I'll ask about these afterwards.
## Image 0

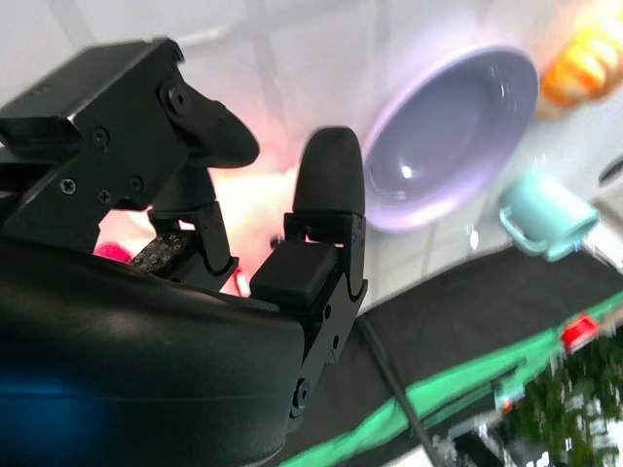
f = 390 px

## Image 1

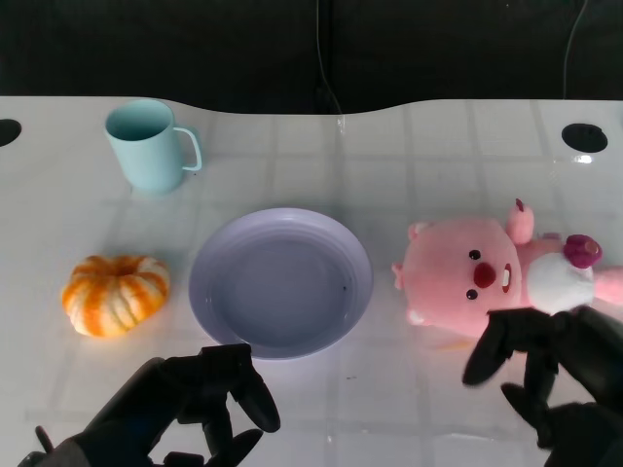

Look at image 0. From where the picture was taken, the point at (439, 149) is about 0.380 metres away.
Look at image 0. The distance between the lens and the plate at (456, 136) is 0.377 metres.
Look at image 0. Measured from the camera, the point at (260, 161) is 0.290 metres away.
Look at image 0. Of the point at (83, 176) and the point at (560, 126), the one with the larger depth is the point at (560, 126).
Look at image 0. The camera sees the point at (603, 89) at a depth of 0.349 metres.
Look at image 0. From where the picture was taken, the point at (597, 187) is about 0.635 metres away.
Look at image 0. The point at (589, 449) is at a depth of 3.530 metres.
